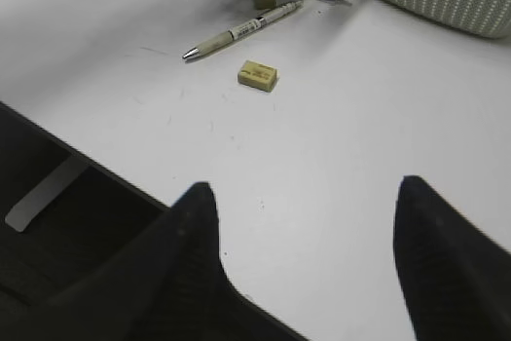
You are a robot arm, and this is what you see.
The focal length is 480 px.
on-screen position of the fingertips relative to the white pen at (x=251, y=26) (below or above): Below.
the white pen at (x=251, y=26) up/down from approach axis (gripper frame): Down 1.8 in.
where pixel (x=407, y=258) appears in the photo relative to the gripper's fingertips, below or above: Below.
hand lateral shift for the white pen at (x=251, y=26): Left 2.0 in.
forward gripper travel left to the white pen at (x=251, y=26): 15.0 in.
